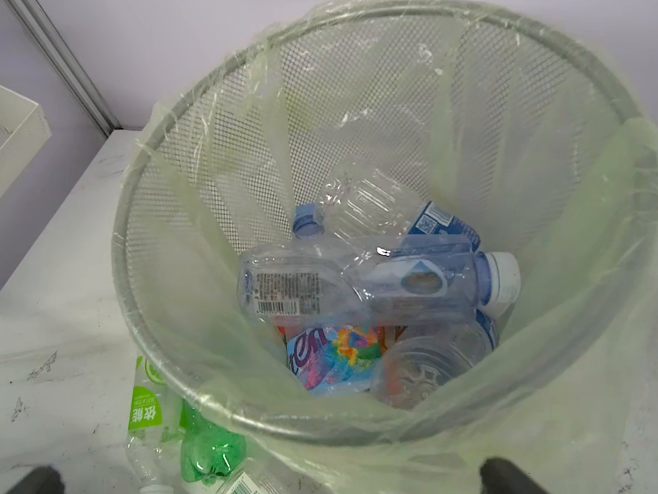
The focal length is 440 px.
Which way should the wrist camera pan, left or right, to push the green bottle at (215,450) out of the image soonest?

right

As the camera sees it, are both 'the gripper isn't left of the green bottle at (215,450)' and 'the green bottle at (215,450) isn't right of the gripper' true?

yes

